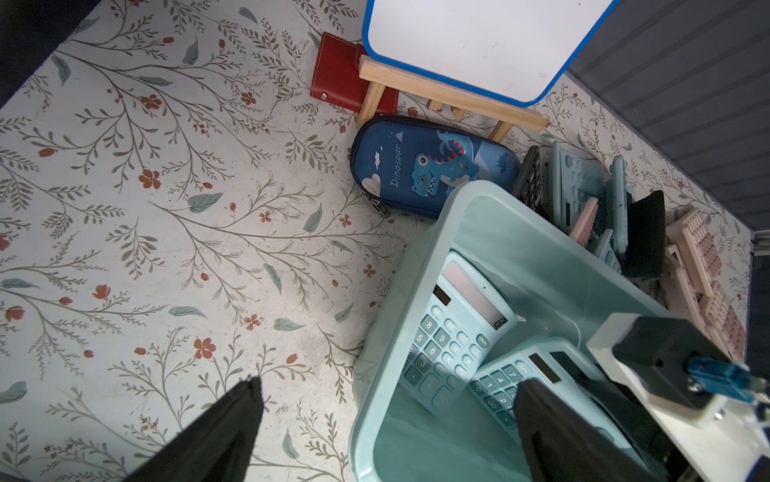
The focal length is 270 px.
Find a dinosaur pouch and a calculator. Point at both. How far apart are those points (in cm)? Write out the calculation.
Dinosaur pouch: pixel (413, 158), depth ≈ 31.8 cm
Calculator: pixel (469, 317), depth ≈ 31.4 cm
Difference in the image plane ≈ 18.6 cm
Depth difference = 31.8 - 31.4 = 0.4 cm
Total distance = √(difference in the image plane² + depth difference²) = √(18.6² + 0.4²) = 18.6 cm
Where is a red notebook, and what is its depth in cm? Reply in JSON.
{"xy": [338, 81], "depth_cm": 32.1}
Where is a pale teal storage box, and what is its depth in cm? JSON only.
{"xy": [552, 280], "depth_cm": 27.1}
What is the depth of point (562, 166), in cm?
40.3
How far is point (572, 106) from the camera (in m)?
0.467
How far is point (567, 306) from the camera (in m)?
0.294
